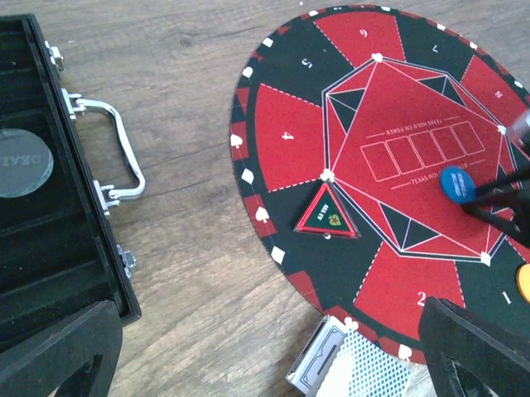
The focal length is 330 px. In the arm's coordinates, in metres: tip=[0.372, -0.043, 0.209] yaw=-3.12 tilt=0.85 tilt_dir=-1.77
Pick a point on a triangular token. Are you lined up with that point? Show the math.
Triangular token: at (326, 217)
Where the gripper would land if lowered vertically: (215, 329)
Error right in the image ≈ 0.106 m
Error up in the image ≈ 0.106 m
Image right, in the arm's axes = (cos(yaw), sin(yaw)) = (cos(-3.12), sin(-3.12)) = (-1.000, -0.022)
Image up, in the arm's axes = (-sin(yaw), cos(yaw)) = (0.022, -1.000)
Move = error right × image right + error up × image up = 0.106 × (-1.000, -0.022) + 0.106 × (0.022, -1.000) = (-0.104, -0.108) m
New position = tip + move = (0.372, -0.043) + (-0.104, -0.108) = (0.268, -0.151) m
Distance to move = √((-0.104)² + (-0.108)²) = 0.150 m
Lined up (within 0.02 m)? 0.150 ≥ 0.02, so no
